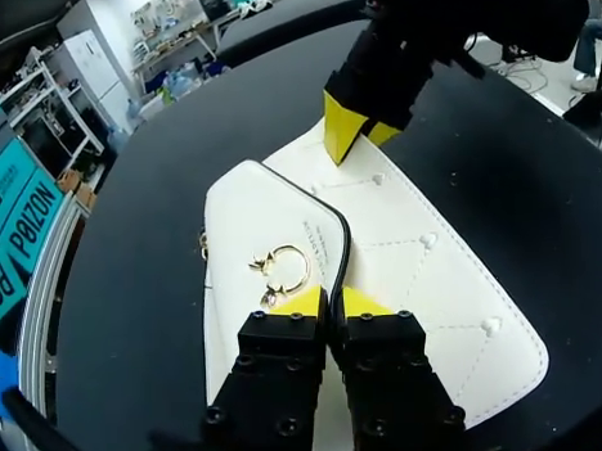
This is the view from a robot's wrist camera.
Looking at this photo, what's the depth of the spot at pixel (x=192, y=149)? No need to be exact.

It's roughly 37 centimetres from the lens.

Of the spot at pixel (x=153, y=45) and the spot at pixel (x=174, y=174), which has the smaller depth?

The spot at pixel (x=174, y=174), by the look of it.

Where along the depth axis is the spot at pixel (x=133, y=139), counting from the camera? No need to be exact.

The depth is 58 centimetres.

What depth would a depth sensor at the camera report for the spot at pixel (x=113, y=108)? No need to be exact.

Depth: 322 centimetres.

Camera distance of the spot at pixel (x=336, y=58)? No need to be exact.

It's about 39 centimetres away.

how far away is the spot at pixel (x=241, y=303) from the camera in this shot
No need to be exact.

14 centimetres or so.

